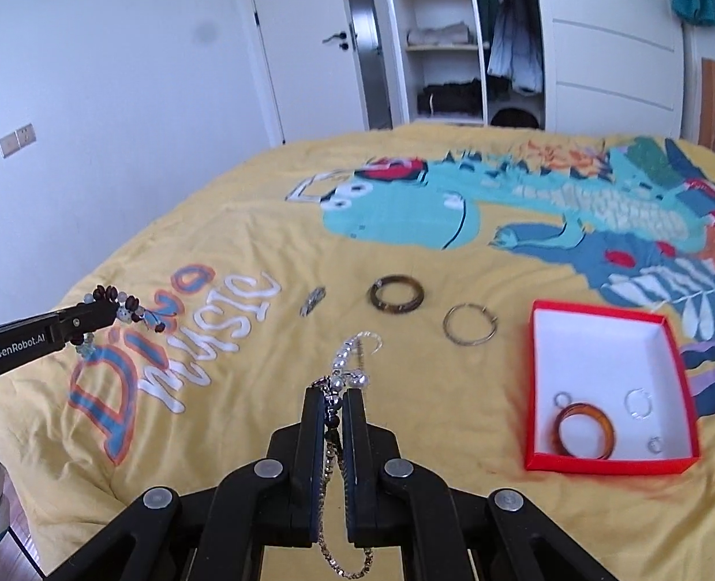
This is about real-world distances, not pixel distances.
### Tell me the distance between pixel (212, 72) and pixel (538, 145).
189.8 centimeters

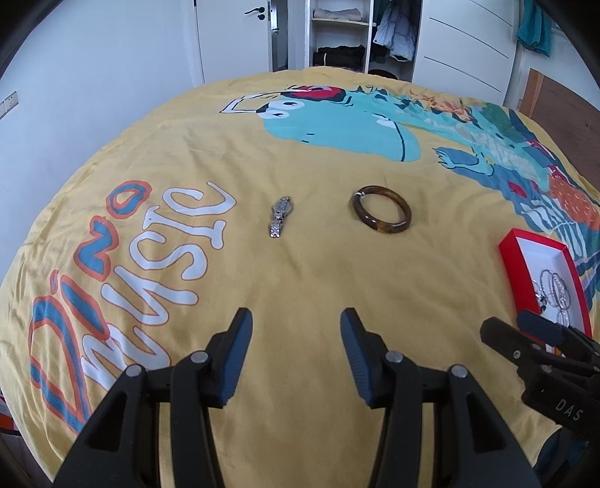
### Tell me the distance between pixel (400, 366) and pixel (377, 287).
14.2 centimeters

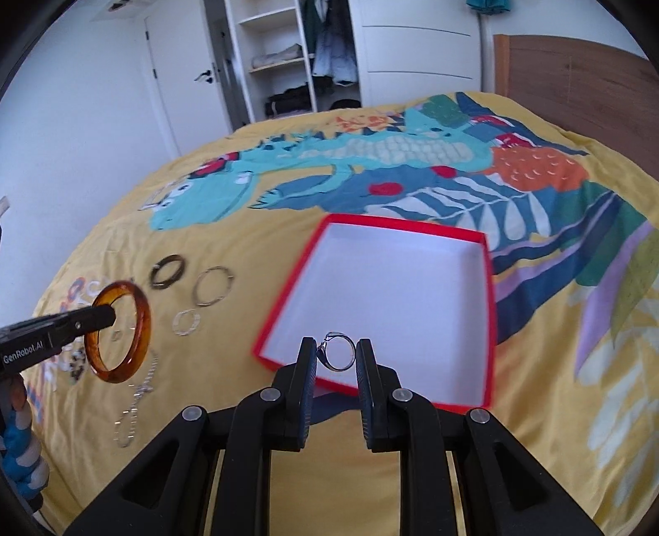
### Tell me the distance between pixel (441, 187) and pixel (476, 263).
19.9 centimeters

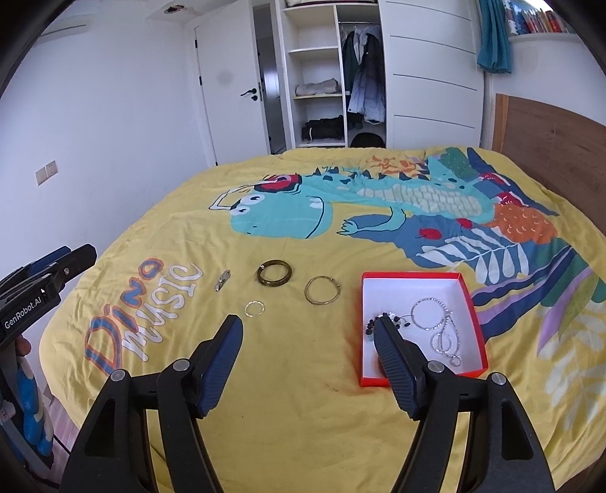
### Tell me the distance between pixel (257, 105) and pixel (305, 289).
177.0 centimeters

